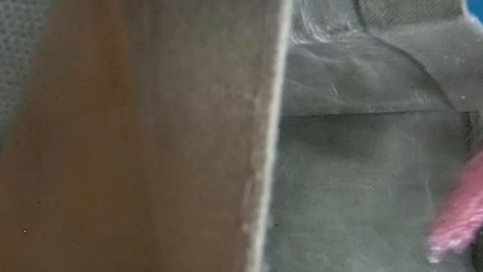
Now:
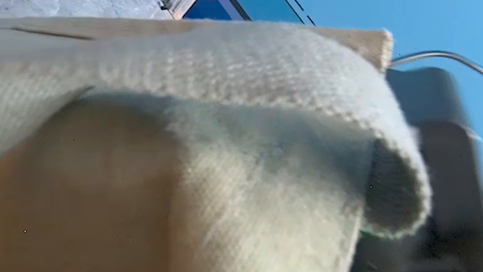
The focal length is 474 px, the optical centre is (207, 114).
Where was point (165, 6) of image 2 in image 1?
out of view
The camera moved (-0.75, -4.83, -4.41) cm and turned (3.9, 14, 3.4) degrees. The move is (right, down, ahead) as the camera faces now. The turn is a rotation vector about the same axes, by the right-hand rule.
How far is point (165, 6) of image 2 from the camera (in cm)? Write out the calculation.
Match in image 1: out of view, so can't triangulate
Depth by eye ≈ 81.8 cm
